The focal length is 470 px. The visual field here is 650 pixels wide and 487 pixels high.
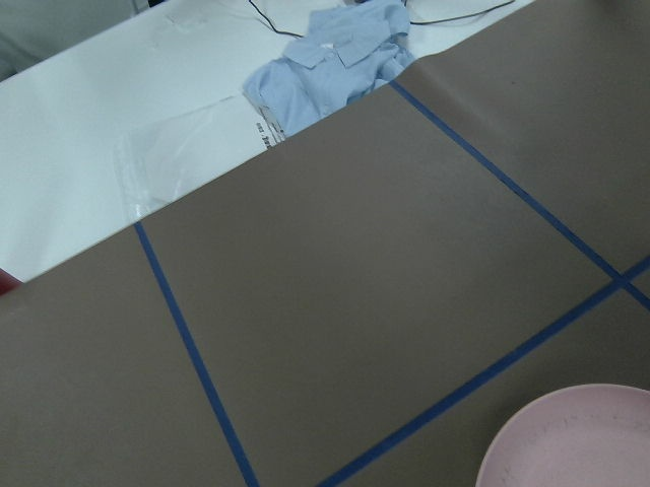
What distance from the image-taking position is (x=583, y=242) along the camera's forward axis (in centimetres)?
49.9

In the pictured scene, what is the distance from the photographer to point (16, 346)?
21.51 inches

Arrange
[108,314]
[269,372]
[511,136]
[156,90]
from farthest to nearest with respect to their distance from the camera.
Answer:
[156,90]
[511,136]
[108,314]
[269,372]

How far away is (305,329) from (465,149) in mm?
300

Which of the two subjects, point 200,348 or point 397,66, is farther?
point 397,66

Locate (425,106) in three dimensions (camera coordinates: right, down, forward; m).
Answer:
(0.134, -0.190, 0.638)

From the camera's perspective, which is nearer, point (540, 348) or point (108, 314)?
point (540, 348)

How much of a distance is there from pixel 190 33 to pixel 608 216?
85.1cm

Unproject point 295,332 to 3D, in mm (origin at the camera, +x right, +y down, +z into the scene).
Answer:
(-32, 91, 500)

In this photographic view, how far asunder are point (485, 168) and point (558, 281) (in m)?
0.162

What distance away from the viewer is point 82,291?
57.1cm

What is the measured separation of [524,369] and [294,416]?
0.732 feet

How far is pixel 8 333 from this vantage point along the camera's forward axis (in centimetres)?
55.7

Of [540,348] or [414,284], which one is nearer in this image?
[540,348]

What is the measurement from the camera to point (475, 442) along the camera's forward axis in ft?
1.375

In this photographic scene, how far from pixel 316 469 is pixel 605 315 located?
0.312 meters

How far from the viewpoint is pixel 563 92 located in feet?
2.004

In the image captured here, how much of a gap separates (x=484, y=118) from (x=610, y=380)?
34.5 centimetres

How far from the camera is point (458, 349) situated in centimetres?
46.3

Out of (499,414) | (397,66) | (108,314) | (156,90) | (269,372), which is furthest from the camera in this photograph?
(156,90)

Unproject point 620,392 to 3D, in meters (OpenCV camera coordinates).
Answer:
(0.251, 0.125, 0.402)

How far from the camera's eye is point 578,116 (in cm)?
58.7

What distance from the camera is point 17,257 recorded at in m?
0.734
